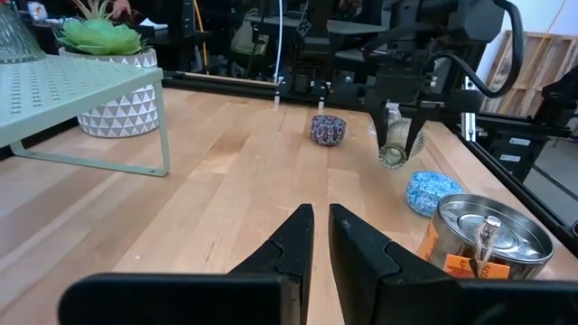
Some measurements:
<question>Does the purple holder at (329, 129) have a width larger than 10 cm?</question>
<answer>No.</answer>
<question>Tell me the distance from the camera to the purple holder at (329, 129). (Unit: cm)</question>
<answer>Roughly 50.9 cm.</answer>
